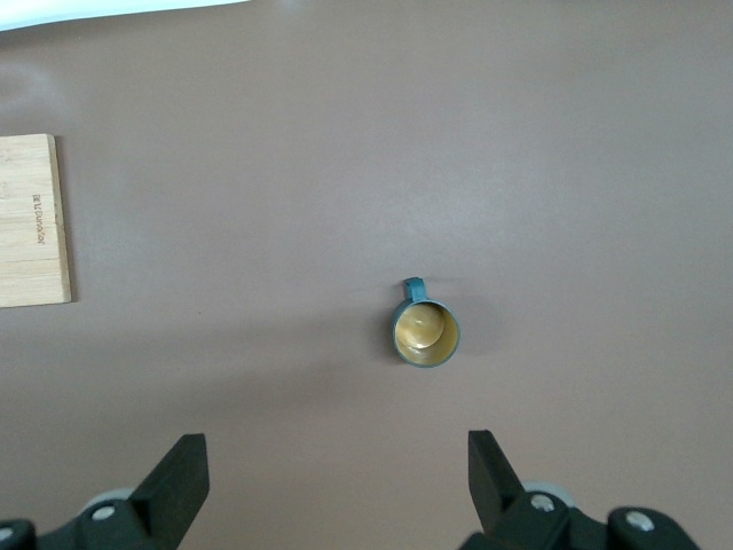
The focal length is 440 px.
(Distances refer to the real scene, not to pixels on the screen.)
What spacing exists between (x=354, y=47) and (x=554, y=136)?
30.4 cm

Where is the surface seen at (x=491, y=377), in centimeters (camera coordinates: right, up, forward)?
(17.4, -14.3, 62.8)

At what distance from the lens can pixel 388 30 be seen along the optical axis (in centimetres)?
60.9

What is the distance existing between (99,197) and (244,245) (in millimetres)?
221

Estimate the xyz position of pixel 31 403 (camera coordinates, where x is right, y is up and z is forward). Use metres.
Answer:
(-0.495, -0.186, 0.644)

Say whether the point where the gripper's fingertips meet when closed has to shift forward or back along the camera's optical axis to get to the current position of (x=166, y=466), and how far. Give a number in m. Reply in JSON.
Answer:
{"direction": "back", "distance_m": 0.038}

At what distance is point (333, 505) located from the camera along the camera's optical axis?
0.641 m

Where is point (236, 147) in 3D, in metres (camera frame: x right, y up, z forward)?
(-0.186, 0.182, 0.621)

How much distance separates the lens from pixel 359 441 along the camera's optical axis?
636mm

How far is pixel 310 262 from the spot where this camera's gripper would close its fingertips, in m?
0.474

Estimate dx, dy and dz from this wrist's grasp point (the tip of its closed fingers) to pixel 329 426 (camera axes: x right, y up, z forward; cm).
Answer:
(-4.7, -15.6, 47.2)

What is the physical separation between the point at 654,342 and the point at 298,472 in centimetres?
54.1

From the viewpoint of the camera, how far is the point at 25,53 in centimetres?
62.2

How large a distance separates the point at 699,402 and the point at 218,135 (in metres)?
0.779

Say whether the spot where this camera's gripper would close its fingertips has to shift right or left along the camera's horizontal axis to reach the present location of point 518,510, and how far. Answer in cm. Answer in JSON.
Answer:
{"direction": "right", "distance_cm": 4.6}

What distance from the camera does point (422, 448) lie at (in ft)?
2.083

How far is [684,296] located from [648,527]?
651 mm

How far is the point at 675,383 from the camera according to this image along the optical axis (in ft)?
2.042

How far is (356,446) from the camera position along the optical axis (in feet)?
2.089

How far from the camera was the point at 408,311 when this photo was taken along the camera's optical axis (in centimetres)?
61.9

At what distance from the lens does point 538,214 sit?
0.616m

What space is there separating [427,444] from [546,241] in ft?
1.094
